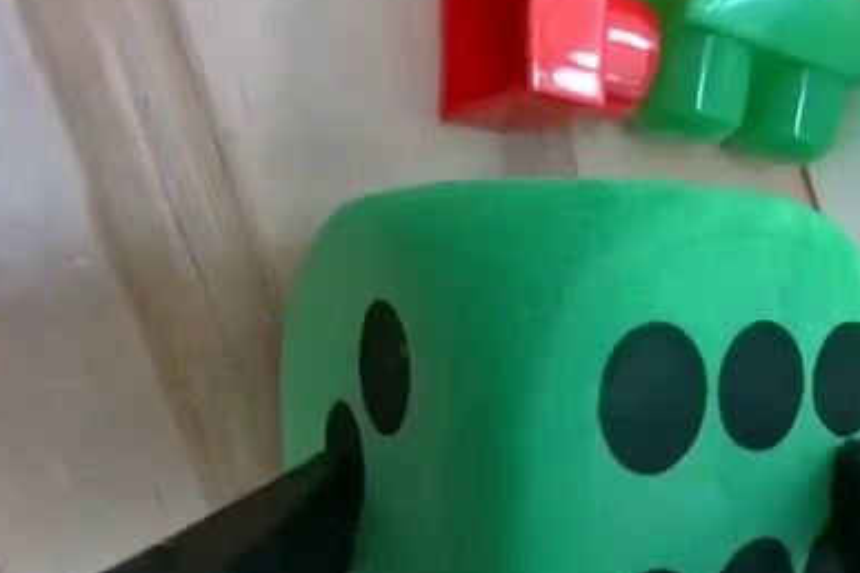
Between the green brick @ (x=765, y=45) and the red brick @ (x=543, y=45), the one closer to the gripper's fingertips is the red brick.
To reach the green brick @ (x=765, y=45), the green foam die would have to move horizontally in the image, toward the right.
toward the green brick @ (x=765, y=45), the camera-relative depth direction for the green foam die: farther
